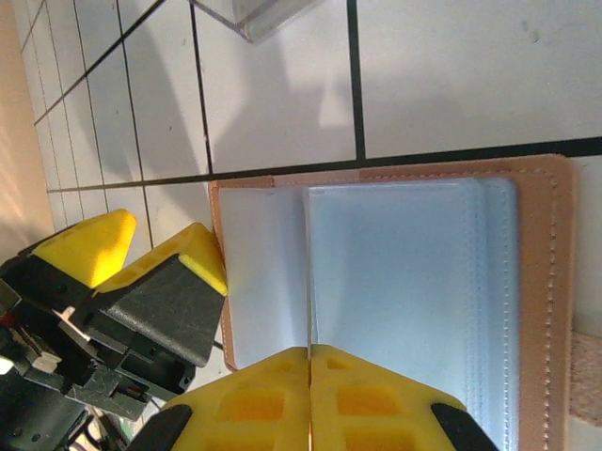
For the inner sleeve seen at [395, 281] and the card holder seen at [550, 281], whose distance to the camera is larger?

the inner sleeve

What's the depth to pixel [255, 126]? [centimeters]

approximately 16.2 centimeters

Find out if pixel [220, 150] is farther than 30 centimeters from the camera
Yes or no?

no

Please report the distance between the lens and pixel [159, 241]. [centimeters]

approximately 26.6 centimeters

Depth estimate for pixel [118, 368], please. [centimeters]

approximately 15.6 centimeters

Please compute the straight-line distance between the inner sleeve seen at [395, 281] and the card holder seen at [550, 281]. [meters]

approximately 0.039 meters

